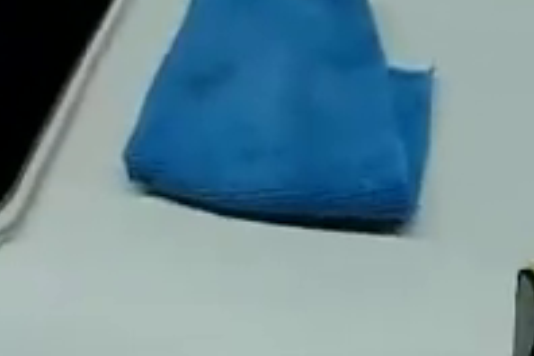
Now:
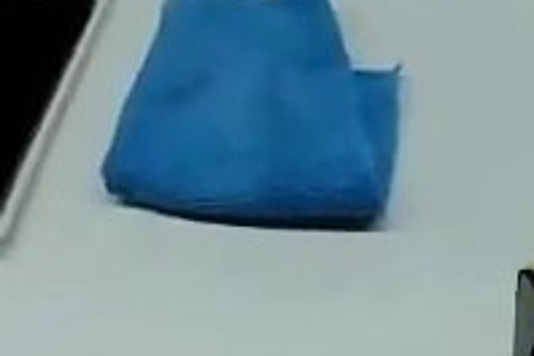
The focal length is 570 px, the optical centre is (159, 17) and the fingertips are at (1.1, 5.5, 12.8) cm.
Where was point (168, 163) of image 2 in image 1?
[192, 153]
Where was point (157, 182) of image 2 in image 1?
[180, 172]
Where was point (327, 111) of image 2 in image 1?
[360, 109]
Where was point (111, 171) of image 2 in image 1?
[133, 158]
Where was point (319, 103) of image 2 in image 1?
[352, 100]
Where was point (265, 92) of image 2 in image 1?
[296, 85]
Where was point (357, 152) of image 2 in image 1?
[389, 153]
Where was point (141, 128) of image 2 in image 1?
[165, 115]
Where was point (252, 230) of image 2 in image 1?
[275, 227]
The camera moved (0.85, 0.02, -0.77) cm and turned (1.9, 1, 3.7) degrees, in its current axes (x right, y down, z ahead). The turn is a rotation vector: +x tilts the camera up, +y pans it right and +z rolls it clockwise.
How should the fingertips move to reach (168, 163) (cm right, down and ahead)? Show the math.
Match in image 1: (192, 153)
Lens distortion: small
With the camera's turn undone = (192, 153) rotated by (-1.9, -1, -3.7) degrees = (192, 171)
Parallax in x = 192 - 168 = 24 px
Pixels from centre = 192 - 159 = 33 px
Depth = (focal length * move right - pixels from centre * move ahead) / parallax = (570 * 0.85 - 33 * (-0.77)) / 24 = (484.5 - (-25.41)) / 24 = 509.91 / 24 = 21.2 cm
Right of the camera ~ 0.4 cm
Down from the camera ~ 5.6 cm
From the fingertips = (right, down, depth) - fingertips = (0.4, 5.6, 21.2) - (1.1, 5.5, 12.8) = (-0.7, 0.1, 8.4) cm
Between the fingers? no
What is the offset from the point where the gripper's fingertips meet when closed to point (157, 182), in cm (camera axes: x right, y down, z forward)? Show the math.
Match in image 1: (180, 172)
Lens distortion: small
With the camera's turn undone = (180, 172) rotated by (-1.9, -1, -3.7) degrees = (181, 191)
Parallax in x = 181 - 157 = 24 px
Pixels from centre = 181 - 159 = 22 px
Depth = (focal length * move right - pixels from centre * move ahead) / parallax = (570 * 0.85 - 22 * (-0.77)) / 24 = (484.5 - (-16.94)) / 24 = 501.44 / 24 = 20.9 cm
Right of the camera ~ -0.1 cm
Down from the camera ~ 6.2 cm
From the fingertips = (right, down, depth) - fingertips = (-0.1, 6.2, 20.9) - (1.1, 5.5, 12.8) = (-1.2, 0.7, 8.1) cm
Between the fingers? no
